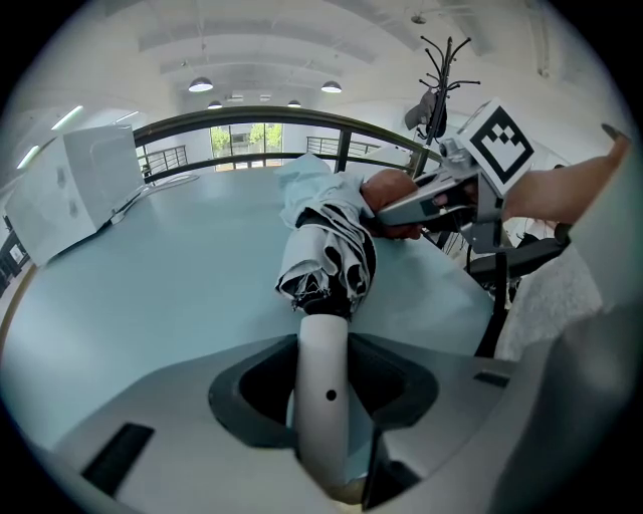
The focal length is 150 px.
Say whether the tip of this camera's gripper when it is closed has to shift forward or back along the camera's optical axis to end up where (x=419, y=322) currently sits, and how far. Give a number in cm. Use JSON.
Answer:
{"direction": "forward", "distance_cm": 2.3}

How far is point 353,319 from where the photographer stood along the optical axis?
0.133 meters

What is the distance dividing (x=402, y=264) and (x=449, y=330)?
103 millimetres

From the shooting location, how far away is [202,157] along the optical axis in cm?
430.0

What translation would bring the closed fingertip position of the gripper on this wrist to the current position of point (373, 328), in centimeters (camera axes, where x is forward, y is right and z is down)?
(1.7, 3.9, 1.0)

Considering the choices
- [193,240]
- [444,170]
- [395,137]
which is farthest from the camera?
[395,137]

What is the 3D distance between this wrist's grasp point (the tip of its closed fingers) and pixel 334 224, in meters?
0.081

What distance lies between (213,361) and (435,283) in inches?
10.55

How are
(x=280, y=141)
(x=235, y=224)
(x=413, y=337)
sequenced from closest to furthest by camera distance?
1. (x=413, y=337)
2. (x=235, y=224)
3. (x=280, y=141)

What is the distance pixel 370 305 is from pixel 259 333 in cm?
10.6

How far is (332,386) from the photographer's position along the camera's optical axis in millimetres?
72

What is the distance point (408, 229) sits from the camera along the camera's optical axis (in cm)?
19.2

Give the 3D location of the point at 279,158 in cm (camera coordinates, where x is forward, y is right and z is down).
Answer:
(69.4, -21.8, -53.2)

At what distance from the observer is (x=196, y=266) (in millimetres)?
153

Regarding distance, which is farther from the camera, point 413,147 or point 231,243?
point 413,147

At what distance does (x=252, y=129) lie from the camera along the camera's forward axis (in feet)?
13.648

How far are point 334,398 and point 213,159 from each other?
2.970 ft

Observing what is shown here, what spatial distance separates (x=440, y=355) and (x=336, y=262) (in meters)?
0.136

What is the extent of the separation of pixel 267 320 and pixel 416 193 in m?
0.207

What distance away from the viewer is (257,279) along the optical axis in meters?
0.154

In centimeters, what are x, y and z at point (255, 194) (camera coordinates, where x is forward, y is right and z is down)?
(33.1, -15.8, -15.7)

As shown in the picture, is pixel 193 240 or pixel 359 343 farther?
pixel 193 240

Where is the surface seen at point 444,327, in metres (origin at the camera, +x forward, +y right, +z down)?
(0.129, 0.132, 0.074)

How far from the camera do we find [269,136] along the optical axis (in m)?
4.420

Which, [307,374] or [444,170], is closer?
[307,374]

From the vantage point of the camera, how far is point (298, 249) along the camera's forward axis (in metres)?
0.106

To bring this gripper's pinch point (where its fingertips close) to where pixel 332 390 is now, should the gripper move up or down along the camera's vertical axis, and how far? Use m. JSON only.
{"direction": "down", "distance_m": 0.022}
